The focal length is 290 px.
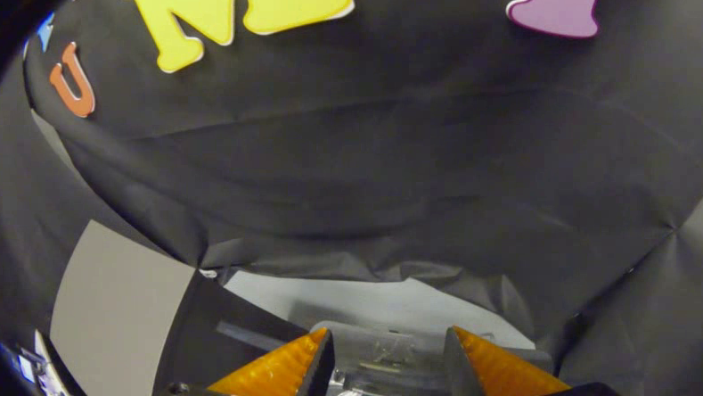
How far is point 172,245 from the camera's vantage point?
1.101m

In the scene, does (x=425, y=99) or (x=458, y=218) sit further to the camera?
(x=458, y=218)

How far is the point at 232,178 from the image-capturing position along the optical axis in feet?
2.390

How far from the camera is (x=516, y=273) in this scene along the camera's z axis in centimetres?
76.7

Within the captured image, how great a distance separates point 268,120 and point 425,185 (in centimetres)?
37.8

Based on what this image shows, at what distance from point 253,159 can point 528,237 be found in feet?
2.379

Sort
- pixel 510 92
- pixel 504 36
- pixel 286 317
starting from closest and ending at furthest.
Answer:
pixel 504 36 < pixel 510 92 < pixel 286 317

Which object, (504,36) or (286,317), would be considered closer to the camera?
(504,36)

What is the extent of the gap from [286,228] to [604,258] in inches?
37.42

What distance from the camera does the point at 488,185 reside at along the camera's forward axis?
0.596 meters

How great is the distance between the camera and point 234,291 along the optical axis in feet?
4.134

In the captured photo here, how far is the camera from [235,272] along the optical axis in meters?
1.317

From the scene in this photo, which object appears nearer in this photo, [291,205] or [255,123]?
[255,123]

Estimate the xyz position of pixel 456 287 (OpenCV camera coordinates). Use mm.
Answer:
(385, 381, 967)

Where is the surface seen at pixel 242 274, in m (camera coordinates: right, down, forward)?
(-0.551, 0.414, 1.306)

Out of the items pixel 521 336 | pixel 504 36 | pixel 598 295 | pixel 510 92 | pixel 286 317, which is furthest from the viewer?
pixel 286 317

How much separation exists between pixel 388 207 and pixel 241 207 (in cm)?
46.7

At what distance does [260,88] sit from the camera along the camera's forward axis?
433 millimetres

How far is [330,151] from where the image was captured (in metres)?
0.579

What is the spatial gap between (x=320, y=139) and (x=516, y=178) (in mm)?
419

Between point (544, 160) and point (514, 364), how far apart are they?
524 millimetres

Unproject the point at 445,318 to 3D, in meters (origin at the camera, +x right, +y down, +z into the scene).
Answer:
(0.349, 0.532, 0.970)

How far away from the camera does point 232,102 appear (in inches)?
18.46
